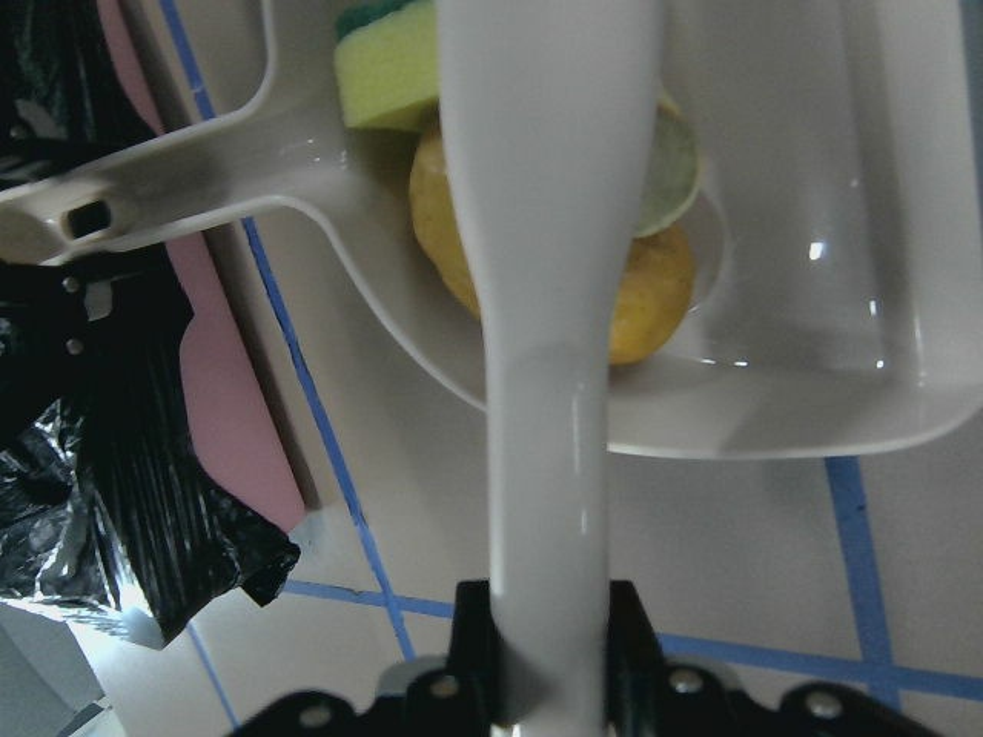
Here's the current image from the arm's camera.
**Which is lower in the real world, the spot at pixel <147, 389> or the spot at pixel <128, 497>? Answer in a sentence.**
Of the spot at pixel <147, 389> and the spot at pixel <128, 497>, the spot at pixel <147, 389> is lower.

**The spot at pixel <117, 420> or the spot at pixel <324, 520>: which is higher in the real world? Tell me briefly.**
The one that's higher is the spot at pixel <117, 420>.

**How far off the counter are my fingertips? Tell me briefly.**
The fingertips are 11.1 centimeters off the counter.

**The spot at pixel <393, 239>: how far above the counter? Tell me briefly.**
The spot at pixel <393, 239> is 5.9 centimeters above the counter.

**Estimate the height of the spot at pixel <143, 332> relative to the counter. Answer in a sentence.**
Relative to the counter, the height of the spot at pixel <143, 332> is 5.9 centimeters.

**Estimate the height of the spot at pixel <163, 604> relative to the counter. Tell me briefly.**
The spot at pixel <163, 604> is 9.1 centimeters above the counter.

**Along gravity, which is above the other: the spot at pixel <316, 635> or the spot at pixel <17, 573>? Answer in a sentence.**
Of the spot at pixel <316, 635> and the spot at pixel <17, 573>, the spot at pixel <17, 573> is higher.

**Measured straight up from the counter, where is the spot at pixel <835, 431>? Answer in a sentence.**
Relative to the counter, the height of the spot at pixel <835, 431> is 1.7 centimeters.

